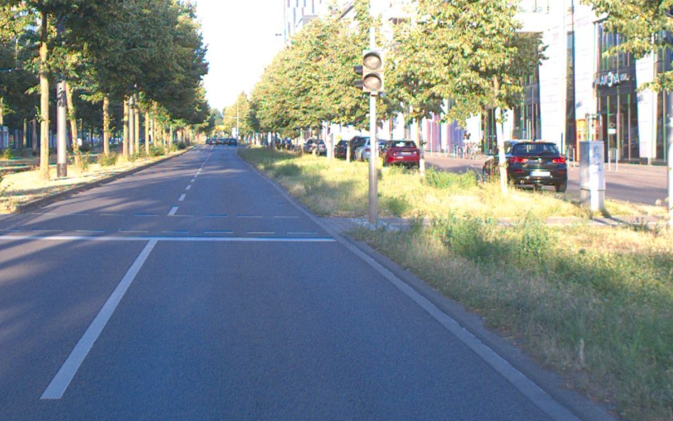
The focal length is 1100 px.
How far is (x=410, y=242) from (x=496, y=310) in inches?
247

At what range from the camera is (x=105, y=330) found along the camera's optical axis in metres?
8.78

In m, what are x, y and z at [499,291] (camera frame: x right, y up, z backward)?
(1.51, -0.71, -10.48)

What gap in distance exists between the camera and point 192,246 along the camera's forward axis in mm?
15931

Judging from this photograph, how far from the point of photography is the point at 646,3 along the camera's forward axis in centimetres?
1528

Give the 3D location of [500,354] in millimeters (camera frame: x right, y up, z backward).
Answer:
(1157, -968, -8030)

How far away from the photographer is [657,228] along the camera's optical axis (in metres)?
18.0

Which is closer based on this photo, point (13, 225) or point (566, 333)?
point (566, 333)

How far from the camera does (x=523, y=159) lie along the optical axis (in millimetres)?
30844

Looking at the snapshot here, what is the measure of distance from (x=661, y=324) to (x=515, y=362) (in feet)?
3.74

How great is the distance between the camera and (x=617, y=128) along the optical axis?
2168 inches

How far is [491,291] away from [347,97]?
1395 inches

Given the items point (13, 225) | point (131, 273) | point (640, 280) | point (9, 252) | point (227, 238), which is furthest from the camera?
point (13, 225)

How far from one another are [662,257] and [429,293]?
3532mm

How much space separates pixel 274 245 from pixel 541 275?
17.5 feet

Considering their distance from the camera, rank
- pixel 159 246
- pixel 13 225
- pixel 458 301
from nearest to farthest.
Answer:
pixel 458 301
pixel 159 246
pixel 13 225

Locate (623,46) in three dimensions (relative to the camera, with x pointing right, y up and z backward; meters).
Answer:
(3.82, 2.09, -14.89)

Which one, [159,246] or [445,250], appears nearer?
[445,250]

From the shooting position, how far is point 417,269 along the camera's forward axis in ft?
41.2

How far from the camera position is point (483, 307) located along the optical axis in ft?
32.0

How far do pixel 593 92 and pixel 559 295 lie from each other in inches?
1991

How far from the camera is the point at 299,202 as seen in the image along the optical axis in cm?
2807

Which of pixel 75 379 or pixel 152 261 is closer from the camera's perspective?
pixel 75 379
